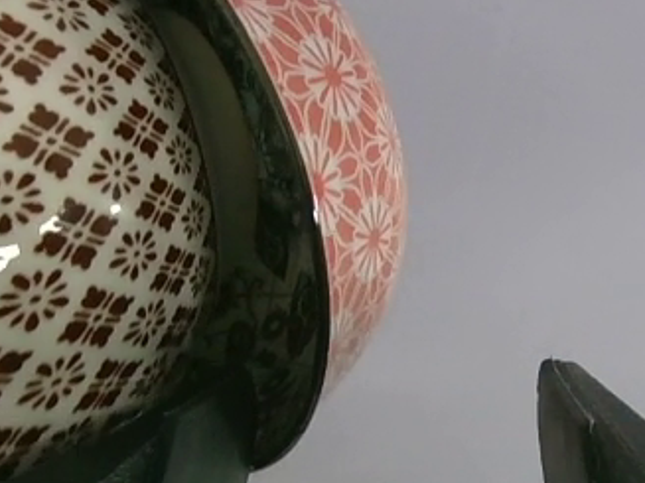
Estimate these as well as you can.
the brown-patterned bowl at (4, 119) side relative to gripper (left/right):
left
